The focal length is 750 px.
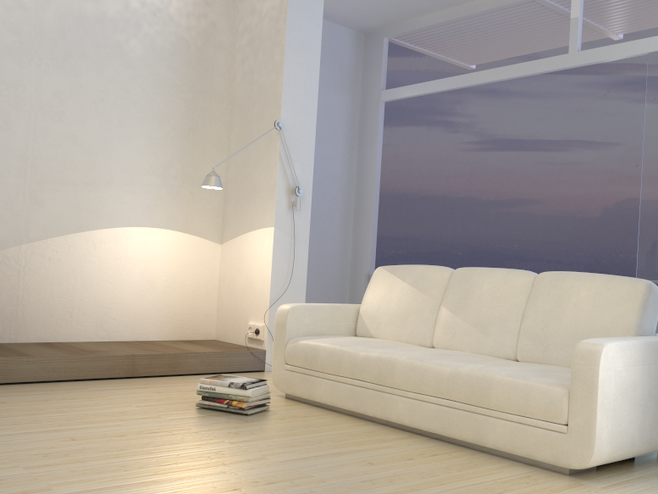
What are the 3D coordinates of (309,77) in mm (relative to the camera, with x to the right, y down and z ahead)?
(-152, -1315, 5844)

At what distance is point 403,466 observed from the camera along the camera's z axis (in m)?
3.09

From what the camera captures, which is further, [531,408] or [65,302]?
[65,302]

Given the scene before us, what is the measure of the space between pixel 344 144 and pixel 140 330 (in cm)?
383

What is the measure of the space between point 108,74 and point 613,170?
27.4 ft

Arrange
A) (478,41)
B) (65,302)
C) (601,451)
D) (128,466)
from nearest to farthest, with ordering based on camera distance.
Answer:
1. (128,466)
2. (601,451)
3. (65,302)
4. (478,41)

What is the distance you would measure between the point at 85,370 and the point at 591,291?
304 cm

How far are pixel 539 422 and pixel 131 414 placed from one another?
1972mm

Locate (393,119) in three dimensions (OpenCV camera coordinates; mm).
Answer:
(1019, -2013, 11945)

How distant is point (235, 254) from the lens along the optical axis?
6.01 meters

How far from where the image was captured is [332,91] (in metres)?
8.52

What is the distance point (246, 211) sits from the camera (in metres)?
5.93

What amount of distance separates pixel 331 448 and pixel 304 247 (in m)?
2.68

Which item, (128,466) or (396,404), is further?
(396,404)

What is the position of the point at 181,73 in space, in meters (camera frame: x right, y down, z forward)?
(-1.16, -1.36, 5.91)

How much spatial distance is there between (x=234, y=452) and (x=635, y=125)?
1003 centimetres

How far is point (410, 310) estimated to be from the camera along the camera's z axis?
4559mm

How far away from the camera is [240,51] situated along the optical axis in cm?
613

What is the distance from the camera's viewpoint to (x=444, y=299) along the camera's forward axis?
4.43 m

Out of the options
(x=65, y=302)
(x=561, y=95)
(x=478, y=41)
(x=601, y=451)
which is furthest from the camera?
(x=561, y=95)

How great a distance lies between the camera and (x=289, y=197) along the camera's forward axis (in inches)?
226

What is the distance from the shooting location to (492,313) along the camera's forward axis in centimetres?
412

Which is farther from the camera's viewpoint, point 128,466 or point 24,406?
point 24,406
